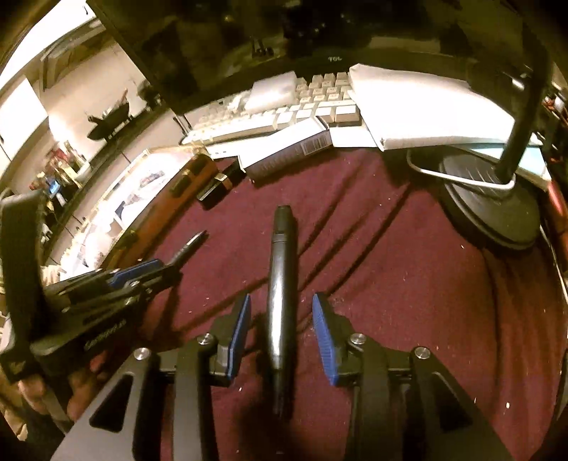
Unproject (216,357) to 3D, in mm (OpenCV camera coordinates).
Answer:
(-24, 44, 72)

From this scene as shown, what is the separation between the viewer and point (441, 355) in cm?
8.2

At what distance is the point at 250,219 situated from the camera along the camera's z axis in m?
0.19

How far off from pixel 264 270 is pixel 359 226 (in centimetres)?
7.4

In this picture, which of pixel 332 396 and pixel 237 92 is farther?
pixel 237 92

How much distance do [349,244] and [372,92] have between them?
165 millimetres

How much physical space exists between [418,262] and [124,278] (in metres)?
0.22

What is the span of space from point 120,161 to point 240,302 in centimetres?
108.4

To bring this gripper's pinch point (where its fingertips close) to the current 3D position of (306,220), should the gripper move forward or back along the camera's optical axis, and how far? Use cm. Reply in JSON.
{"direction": "forward", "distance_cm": 3.9}

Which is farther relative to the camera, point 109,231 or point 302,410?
point 109,231

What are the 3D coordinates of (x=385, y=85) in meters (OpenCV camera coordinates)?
(0.113, -0.169, 0.173)

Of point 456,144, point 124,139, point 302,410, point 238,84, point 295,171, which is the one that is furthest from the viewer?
point 124,139

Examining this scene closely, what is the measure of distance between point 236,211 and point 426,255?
0.539 ft

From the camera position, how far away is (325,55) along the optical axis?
8.55 inches

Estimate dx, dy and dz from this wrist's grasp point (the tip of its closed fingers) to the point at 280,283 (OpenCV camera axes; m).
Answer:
(-0.001, -0.011, 0.003)

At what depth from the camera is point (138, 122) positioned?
890 millimetres

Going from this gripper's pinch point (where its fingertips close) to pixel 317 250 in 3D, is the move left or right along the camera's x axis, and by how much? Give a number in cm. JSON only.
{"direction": "right", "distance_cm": 2.4}

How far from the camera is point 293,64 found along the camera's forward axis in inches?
9.61

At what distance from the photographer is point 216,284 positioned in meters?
0.16

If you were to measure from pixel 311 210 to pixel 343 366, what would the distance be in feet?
0.41

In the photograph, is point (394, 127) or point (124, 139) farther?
point (124, 139)

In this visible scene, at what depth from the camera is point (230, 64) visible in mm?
260

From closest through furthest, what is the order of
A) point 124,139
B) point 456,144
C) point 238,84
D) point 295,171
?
point 456,144
point 295,171
point 238,84
point 124,139

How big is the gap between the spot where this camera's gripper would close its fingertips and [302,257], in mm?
36

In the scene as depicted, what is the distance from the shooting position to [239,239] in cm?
18.1

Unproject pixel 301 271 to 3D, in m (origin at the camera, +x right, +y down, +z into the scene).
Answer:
(0.013, 0.020, 0.144)

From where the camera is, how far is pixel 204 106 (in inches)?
14.19
